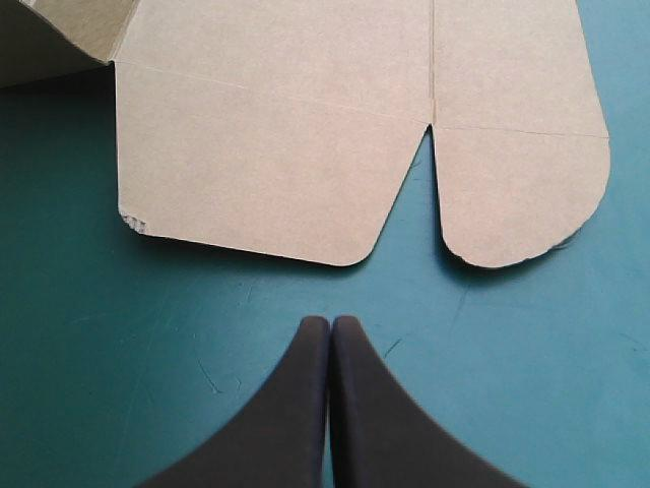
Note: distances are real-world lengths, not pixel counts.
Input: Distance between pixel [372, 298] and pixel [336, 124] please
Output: Approximately 10.5 cm
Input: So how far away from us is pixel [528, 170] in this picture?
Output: Approximately 27.3 cm
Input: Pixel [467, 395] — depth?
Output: Approximately 22.0 cm
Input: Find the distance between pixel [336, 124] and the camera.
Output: Approximately 28.8 cm
